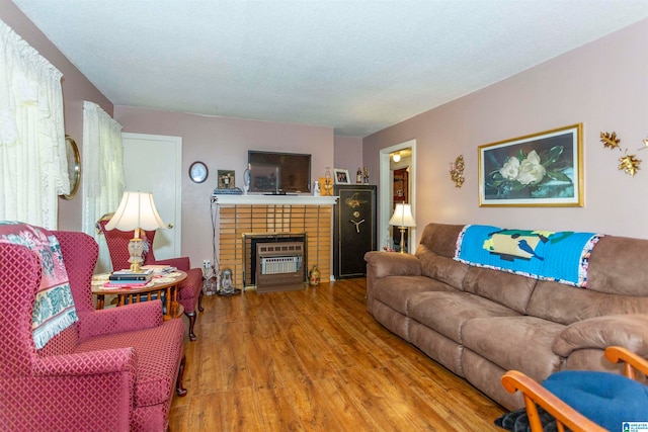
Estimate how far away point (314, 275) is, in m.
4.914
